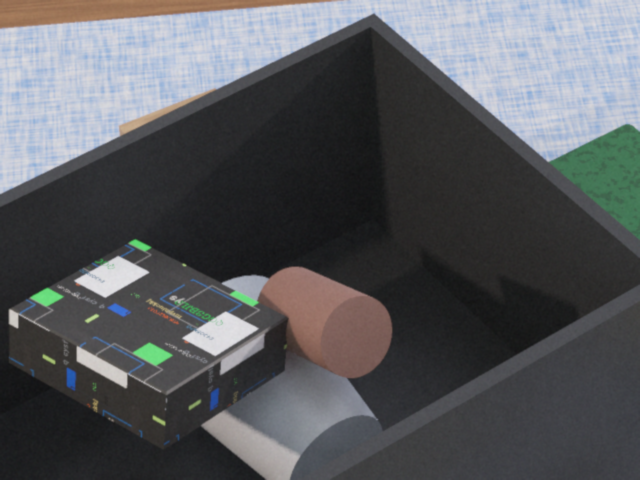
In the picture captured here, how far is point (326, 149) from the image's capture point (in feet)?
3.505

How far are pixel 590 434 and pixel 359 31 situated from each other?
0.677 feet

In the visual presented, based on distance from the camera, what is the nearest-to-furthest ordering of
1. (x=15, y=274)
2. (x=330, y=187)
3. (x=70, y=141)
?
(x=15, y=274) < (x=330, y=187) < (x=70, y=141)

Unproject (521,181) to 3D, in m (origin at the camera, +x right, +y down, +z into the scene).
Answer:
(0.083, -0.024, 0.986)

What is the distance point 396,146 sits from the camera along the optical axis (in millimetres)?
1067

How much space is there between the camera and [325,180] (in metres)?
1.081

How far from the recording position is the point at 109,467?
3.337ft

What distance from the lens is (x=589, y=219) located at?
0.954 meters

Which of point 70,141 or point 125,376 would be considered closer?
point 125,376

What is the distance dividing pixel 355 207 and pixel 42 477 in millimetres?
200

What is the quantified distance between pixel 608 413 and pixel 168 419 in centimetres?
17.9

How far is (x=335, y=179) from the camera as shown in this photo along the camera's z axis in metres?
1.085

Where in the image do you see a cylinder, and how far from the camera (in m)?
[329,321], 0.928 m

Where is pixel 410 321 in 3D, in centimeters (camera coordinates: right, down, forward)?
(4.1, 3.7, 107.3)

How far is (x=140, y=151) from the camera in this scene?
994mm

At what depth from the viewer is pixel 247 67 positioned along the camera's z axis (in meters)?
1.203

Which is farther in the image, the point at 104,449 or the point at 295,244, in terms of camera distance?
the point at 295,244

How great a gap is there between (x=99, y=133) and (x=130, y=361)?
0.278 meters
